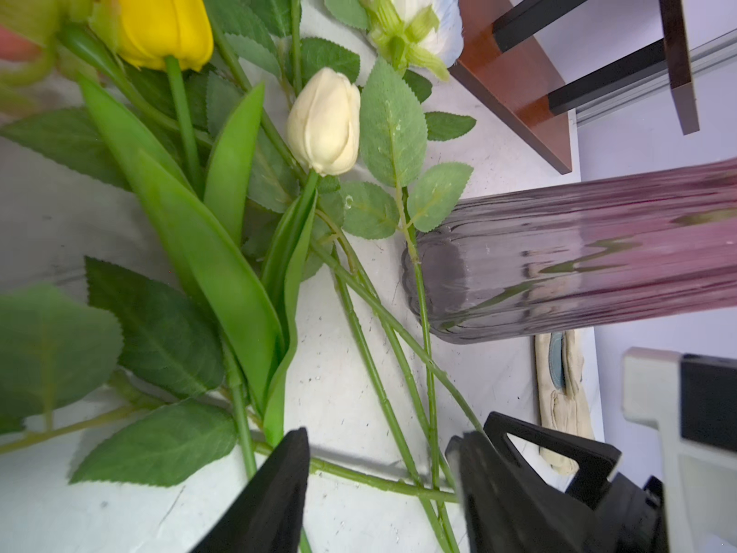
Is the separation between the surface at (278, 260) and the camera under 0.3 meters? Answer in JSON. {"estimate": true}
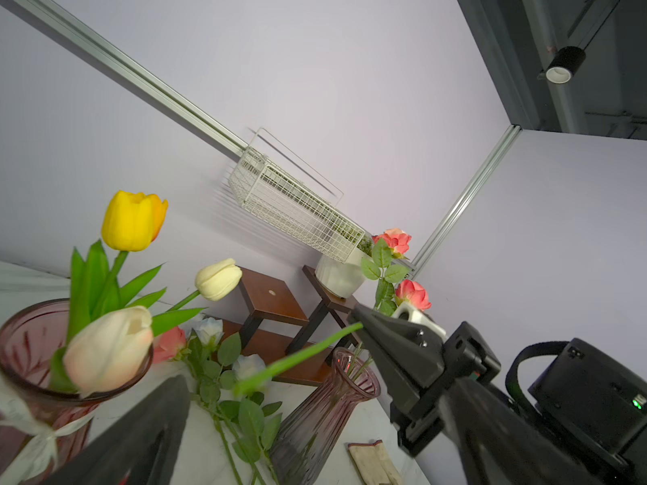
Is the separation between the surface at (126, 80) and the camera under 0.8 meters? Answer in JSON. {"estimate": true}
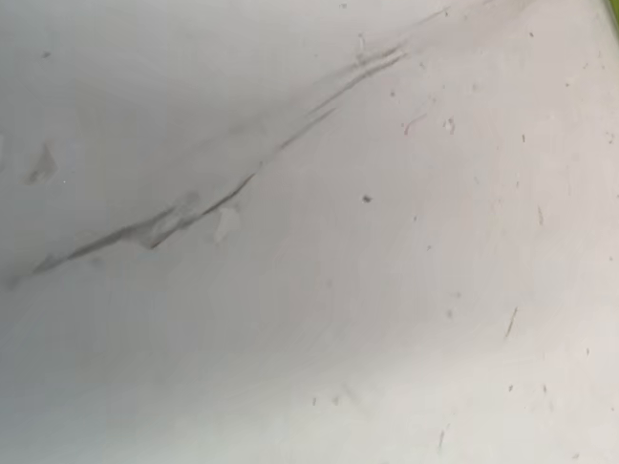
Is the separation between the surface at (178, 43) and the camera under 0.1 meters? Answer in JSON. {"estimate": false}
